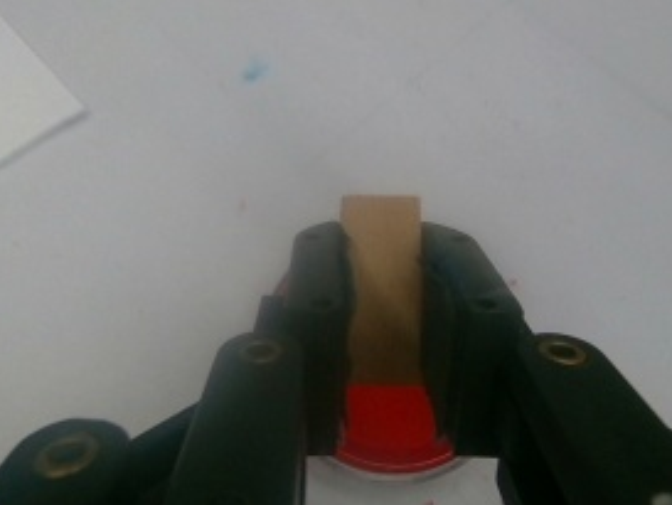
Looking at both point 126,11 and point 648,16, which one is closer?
point 126,11

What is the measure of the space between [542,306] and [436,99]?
0.093 metres

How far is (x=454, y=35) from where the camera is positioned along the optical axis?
233mm

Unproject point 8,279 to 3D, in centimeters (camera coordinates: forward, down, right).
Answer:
(17.5, 0.9, -10.8)

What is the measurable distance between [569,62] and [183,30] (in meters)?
0.166

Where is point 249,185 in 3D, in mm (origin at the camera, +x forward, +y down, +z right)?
(197, -24, -32)

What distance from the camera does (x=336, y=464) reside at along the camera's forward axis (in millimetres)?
159

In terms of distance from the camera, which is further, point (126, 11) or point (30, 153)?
point (126, 11)

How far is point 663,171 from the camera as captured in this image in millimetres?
218

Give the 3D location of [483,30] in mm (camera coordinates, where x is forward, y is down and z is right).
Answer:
(236, -98, 65)

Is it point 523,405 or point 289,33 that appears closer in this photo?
point 523,405

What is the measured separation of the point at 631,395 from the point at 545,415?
11 millimetres

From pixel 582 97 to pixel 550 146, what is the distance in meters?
0.031

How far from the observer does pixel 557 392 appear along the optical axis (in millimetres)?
66

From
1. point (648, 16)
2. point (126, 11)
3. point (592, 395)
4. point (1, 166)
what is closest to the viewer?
point (592, 395)

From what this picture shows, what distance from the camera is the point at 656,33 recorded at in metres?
0.246

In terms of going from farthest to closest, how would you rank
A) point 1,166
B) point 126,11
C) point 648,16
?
point 648,16
point 126,11
point 1,166

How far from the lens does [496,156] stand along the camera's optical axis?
0.212 meters

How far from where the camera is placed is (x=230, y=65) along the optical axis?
21.6 centimetres

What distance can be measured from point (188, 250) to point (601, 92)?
0.606ft

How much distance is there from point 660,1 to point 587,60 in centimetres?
5.9

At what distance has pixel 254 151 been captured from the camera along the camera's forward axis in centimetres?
20.2

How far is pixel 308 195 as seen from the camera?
19.8 cm
